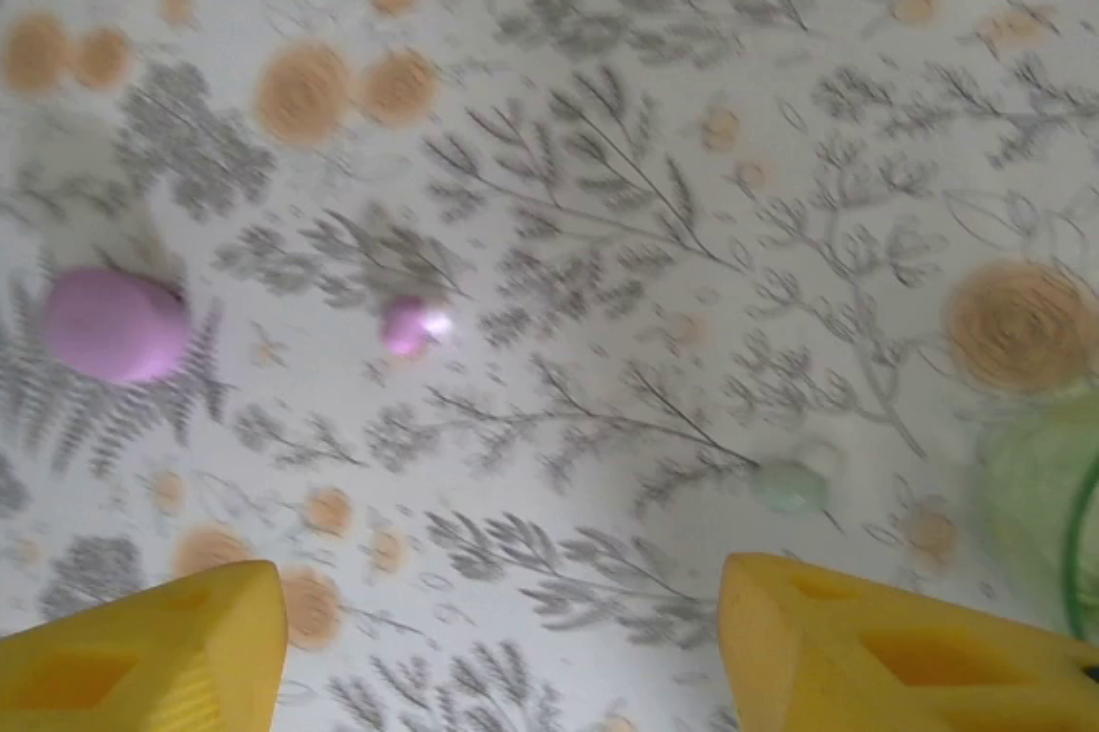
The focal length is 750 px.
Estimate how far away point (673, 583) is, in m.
0.240
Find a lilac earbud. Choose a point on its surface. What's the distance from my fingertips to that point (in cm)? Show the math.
Where the fingertips would meet: pixel (502, 595), depth ≈ 9.3 cm
Lilac earbud: pixel (417, 322), depth ≈ 26.2 cm
Forward = object depth - fingertip depth = 26.2 - 9.3 = 16.9 cm
Right of the fingertips ≈ -2.8 cm
Down from the fingertips ≈ -3.2 cm
Total distance = √(forward² + right² + down²) = √(16.9² + (-2.8)² + (-3.2)²) = 17.4 cm
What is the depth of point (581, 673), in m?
0.247
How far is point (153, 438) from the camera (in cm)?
30.5
